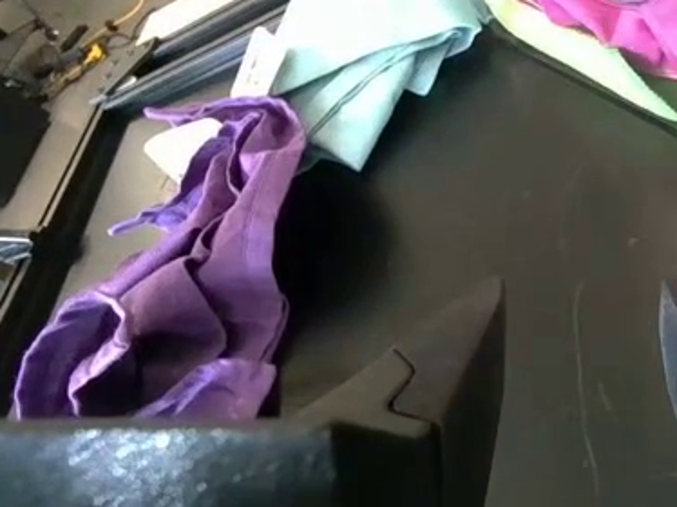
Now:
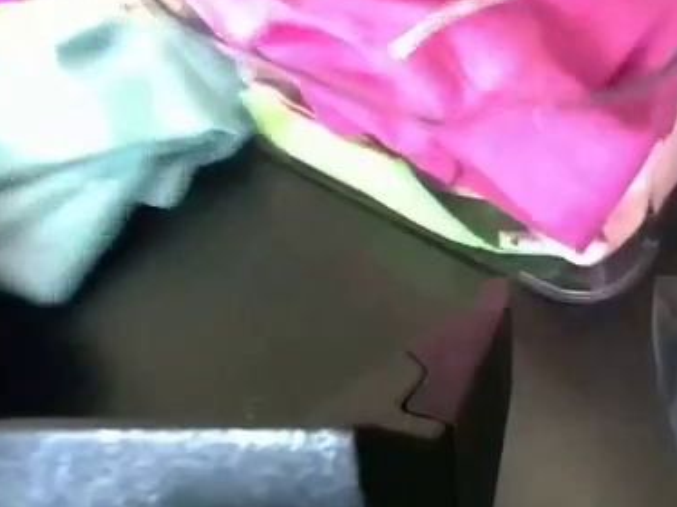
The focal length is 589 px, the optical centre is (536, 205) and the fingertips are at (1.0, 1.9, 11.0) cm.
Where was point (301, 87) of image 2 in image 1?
out of view
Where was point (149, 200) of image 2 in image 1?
[411, 88]
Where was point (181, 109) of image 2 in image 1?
[432, 10]
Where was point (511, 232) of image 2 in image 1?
out of view
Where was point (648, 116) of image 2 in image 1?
out of view
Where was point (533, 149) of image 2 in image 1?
out of view
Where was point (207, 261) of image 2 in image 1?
[459, 137]
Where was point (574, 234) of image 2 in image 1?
out of view
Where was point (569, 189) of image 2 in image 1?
out of view
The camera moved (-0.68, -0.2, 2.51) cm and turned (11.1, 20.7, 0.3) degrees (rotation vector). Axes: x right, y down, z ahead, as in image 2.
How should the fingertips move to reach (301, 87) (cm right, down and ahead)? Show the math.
Match in image 1: out of view, so can't triangulate
Depth by eye ≈ 22.7 cm
Right of the camera = (x - centre x) · depth / focal length = (301 - 536) · 22.7 / 589 = -9.1 cm
Down from the camera = (y - centre y) · depth / focal length = (87 - 205) · 22.7 / 589 = -4.5 cm
Offset = (right, down, depth) - fingertips = (-9.1, -4.5, 22.7) - (1.0, 1.9, 11.0) = (-10.1, -6.4, 11.7) cm
If I closed now, would that point be between the fingertips? no
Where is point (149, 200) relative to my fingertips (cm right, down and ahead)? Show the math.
Match in image 1: (411, 88)
Lens distortion: small, but the point shifts too little to triangulate reliably
Depth by eye ≈ 27.5 cm
Right of the camera ≈ -18.3 cm
Down from the camera ≈ -0.2 cm
Offset = (right, down, depth) - fingertips = (-18.3, -0.2, 27.5) - (1.0, 1.9, 11.0) = (-19.3, -2.1, 16.5) cm
If I closed now, would that point be between the fingertips? no
